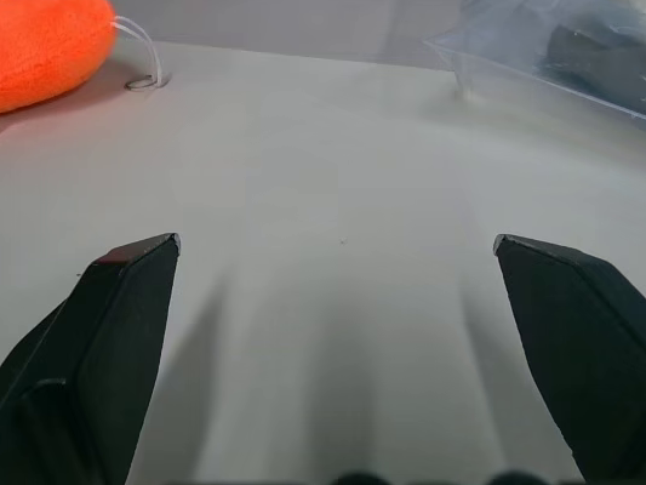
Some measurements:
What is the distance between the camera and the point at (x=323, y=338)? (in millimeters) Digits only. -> 134
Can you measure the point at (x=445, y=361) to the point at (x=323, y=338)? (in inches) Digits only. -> 1.3
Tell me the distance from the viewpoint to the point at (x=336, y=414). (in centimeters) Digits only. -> 11.6
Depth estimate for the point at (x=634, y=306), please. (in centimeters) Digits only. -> 7.1
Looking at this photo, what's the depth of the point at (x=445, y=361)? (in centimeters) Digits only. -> 13.0
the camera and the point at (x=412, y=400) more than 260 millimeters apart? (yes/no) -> no
